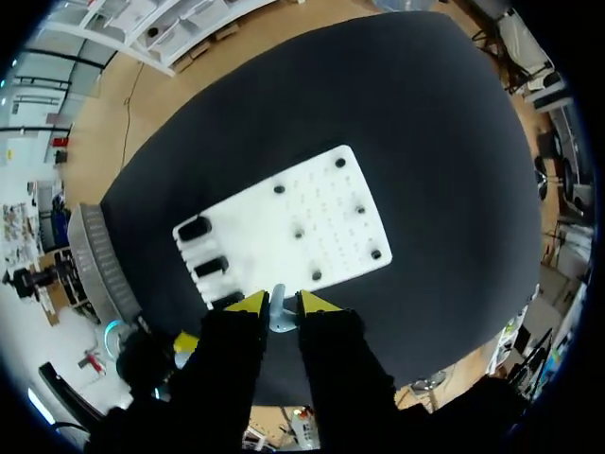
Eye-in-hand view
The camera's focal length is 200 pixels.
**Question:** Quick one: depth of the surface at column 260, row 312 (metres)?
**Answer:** 0.08 metres

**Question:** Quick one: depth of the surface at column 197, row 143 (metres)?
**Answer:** 0.27 metres

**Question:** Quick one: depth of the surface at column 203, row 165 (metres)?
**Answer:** 0.27 metres

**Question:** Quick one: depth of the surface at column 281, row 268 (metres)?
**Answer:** 0.26 metres

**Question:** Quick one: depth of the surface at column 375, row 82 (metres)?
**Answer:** 0.20 metres

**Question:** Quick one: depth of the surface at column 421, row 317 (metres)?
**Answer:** 0.24 metres

